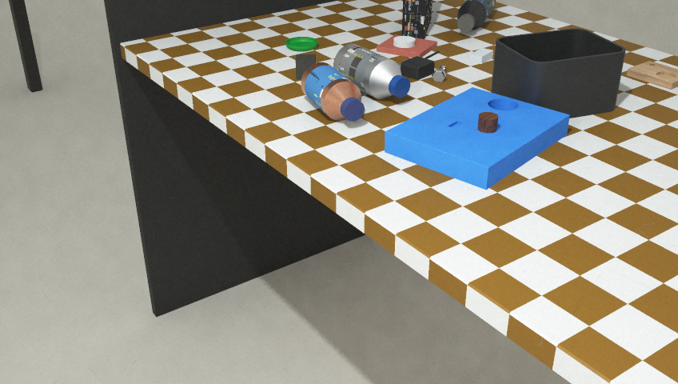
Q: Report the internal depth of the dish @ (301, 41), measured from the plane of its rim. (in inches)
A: about 0.3 inches
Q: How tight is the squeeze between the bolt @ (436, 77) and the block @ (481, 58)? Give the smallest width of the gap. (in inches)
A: about 3.1 inches
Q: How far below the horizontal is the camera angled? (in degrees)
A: about 29°
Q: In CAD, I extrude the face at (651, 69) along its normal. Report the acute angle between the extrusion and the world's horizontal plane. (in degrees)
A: about 89°
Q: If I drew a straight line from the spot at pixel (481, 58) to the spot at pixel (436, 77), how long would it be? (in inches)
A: about 4.6 inches
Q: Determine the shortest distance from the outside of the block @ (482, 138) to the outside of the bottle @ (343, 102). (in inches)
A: about 2.6 inches
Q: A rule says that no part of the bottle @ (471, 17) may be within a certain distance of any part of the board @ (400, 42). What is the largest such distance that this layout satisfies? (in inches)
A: about 2.7 inches
